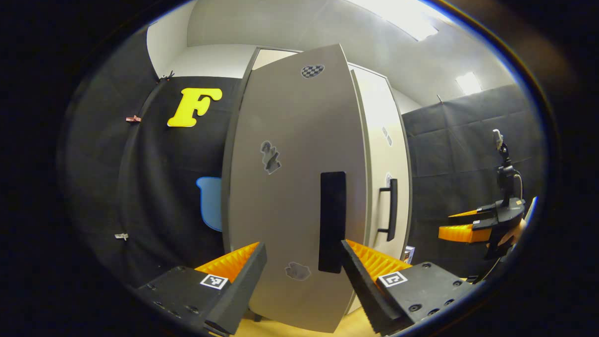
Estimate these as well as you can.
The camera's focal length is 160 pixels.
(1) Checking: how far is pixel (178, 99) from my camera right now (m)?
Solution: 0.665 m
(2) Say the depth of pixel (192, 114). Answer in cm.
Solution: 70.5 cm
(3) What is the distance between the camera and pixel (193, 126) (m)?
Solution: 0.707 m
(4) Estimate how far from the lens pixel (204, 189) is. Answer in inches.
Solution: 27.5 in
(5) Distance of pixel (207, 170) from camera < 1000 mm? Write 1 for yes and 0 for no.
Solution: 1
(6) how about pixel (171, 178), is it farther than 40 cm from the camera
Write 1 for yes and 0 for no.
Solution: 1
